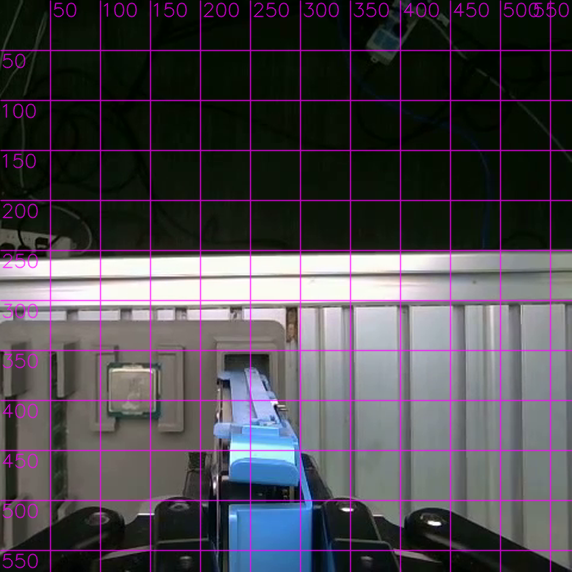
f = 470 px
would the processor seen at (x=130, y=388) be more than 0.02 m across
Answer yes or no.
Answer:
Yes
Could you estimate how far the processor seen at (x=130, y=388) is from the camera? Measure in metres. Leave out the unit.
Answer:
0.325
